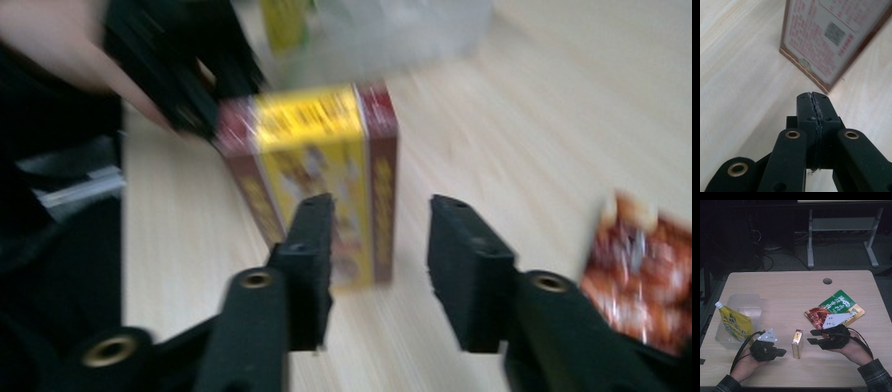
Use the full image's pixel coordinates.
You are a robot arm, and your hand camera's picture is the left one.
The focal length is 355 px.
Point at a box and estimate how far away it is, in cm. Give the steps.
Position in the image: (322, 175)
Edges: (240, 186), (395, 186)
Apparent size = 395 - 240 = 155 px
Actual size: about 6.1 cm
Distance from the camera = focal length * actual size / apparent size = 355 * 6.1 / 155 = 14.0 cm
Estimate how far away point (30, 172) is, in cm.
108.8
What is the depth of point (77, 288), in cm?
30.5
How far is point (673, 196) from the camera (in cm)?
22.9
